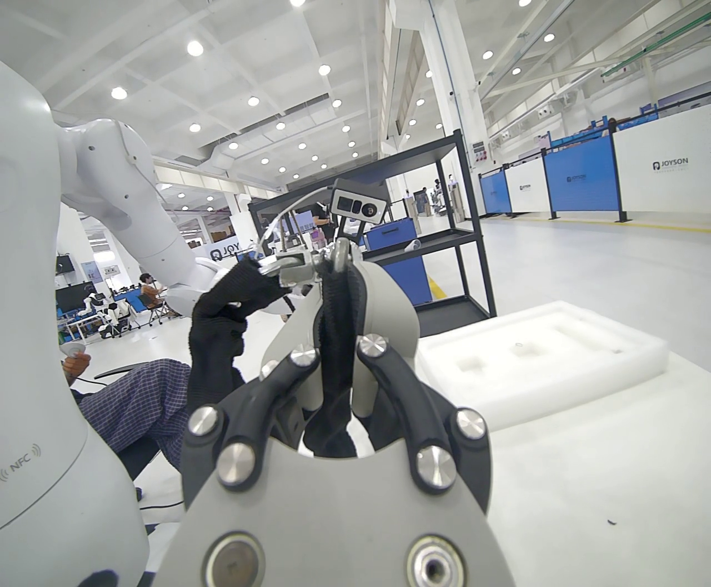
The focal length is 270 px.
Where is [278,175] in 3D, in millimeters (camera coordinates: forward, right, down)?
(6968, -1724, -2874)

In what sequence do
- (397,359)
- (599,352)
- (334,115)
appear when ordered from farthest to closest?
(334,115) → (599,352) → (397,359)

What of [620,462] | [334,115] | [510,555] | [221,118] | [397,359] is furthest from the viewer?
[334,115]

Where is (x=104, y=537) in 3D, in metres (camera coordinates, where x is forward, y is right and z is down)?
(0.256, -0.253, 0.268)

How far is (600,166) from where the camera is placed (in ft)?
9.541

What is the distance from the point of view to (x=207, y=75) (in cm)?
447.5

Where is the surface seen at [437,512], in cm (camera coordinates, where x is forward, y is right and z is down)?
(5.1, 1.9, 4.5)

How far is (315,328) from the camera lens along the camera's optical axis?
10.4 centimetres

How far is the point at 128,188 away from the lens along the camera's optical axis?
375 mm

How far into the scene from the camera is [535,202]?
165.31 inches

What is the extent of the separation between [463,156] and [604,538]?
92.1 cm

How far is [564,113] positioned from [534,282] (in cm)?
512.1

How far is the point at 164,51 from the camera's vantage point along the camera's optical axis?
378.1cm

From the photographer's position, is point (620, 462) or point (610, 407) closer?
point (620, 462)

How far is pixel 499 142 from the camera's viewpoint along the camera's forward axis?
5.807 meters

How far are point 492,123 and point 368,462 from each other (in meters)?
7.620

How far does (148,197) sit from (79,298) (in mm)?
6120

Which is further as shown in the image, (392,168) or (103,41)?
(103,41)

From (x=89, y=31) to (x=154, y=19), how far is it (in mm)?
829

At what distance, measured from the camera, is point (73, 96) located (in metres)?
3.812

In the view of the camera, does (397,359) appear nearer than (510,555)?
Yes

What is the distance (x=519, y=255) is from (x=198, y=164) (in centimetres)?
722.1

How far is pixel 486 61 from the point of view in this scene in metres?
5.215
